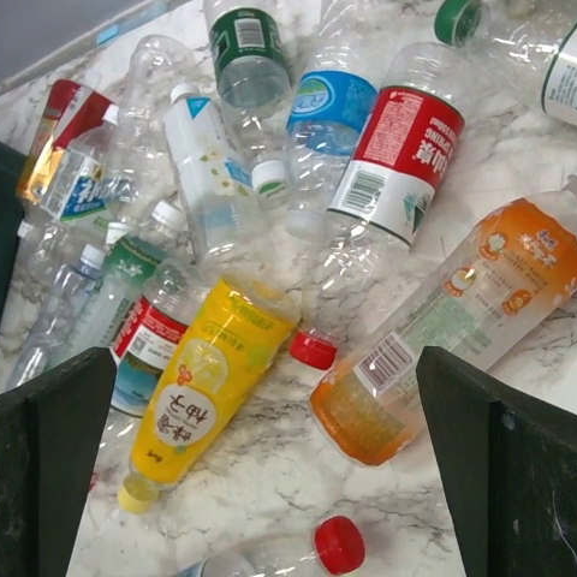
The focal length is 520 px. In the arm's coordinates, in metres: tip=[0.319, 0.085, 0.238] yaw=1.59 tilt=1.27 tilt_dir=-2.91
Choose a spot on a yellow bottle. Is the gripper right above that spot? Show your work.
Yellow bottle: pixel (249, 315)
Where the gripper would land: (472, 414)
Error right in the image ≈ -0.128 m
Error up in the image ≈ 0.071 m
Image right, in the arm's axes = (cos(yaw), sin(yaw)) = (cos(1.59), sin(1.59)) = (-0.019, 1.000)
Image up, in the arm's axes = (-sin(yaw), cos(yaw)) = (-1.000, -0.019)
Move = error right × image right + error up × image up = -0.128 × (-0.019, 1.000) + 0.071 × (-1.000, -0.019) = (-0.069, -0.129) m
New position = tip + move = (0.319, 0.085) + (-0.069, -0.129) = (0.250, -0.044) m
Distance to move = √((-0.069)² + (-0.129)²) = 0.146 m
Lined up (within 0.02 m)? 0.146 ≥ 0.02, so no
